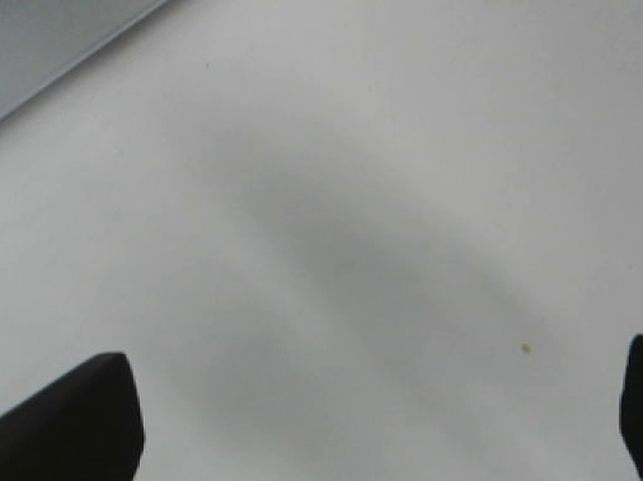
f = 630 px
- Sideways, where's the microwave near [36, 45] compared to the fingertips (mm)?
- 156 millimetres left or so.
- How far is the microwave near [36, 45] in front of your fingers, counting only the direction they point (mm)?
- About 210 millimetres.
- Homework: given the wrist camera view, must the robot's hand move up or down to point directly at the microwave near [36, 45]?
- It's up.
